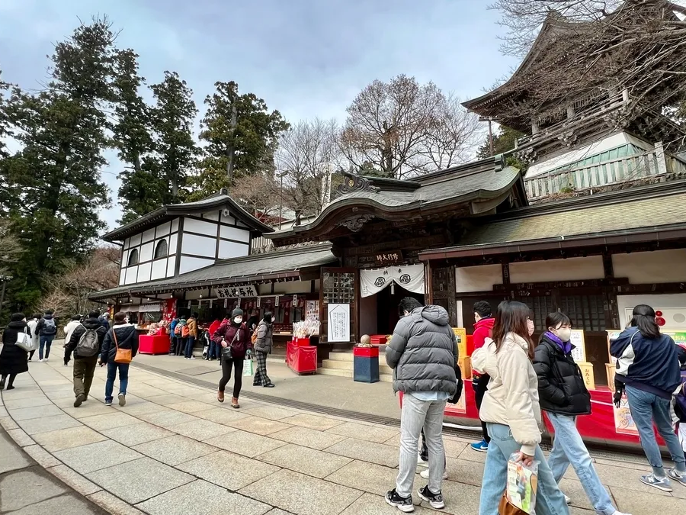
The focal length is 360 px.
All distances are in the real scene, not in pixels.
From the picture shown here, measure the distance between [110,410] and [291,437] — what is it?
363cm

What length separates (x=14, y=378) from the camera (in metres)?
8.51

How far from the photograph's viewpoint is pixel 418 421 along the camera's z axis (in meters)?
3.07

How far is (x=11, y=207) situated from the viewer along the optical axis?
27836 mm

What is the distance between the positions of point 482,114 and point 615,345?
713 inches

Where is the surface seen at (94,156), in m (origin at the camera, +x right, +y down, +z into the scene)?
(-21.22, -8.70, 31.09)

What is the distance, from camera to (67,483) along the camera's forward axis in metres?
3.64

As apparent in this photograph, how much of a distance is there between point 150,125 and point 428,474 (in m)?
39.0

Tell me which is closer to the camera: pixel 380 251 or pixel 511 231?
pixel 511 231

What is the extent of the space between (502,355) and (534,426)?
0.47 m

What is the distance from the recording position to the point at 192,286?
46.4 feet

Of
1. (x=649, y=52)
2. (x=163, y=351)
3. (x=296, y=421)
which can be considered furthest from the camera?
(x=163, y=351)

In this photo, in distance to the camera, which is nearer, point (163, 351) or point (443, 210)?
point (443, 210)

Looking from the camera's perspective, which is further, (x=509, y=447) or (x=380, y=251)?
(x=380, y=251)

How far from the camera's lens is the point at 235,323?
6.42 meters

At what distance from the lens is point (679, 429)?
383 cm

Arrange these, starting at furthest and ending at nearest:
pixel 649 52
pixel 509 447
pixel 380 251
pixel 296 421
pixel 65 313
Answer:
pixel 65 313 > pixel 380 251 > pixel 649 52 > pixel 296 421 > pixel 509 447

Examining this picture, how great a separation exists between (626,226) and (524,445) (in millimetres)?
5843

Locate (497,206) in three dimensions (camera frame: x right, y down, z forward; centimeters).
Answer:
(396, -130, 908)

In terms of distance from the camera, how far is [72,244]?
29.4m

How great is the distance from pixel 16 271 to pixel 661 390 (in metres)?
36.8

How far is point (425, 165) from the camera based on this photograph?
2414 cm

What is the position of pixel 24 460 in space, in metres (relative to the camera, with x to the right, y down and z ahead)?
(-3.75, 2.39, 4.29)
